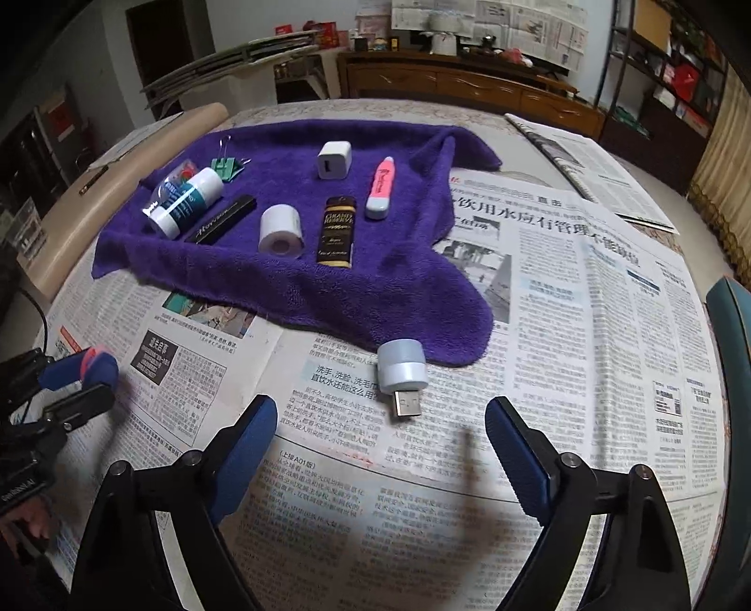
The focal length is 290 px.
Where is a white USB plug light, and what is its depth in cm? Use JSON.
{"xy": [402, 369], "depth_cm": 12.4}
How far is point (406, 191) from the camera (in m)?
0.220
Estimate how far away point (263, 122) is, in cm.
37.3
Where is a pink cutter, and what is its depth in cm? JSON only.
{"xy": [381, 187], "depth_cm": 20.4}
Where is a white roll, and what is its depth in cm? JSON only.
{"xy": [281, 231], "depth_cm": 16.0}
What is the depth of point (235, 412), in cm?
13.5
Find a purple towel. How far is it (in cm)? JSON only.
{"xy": [357, 301], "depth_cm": 13.5}
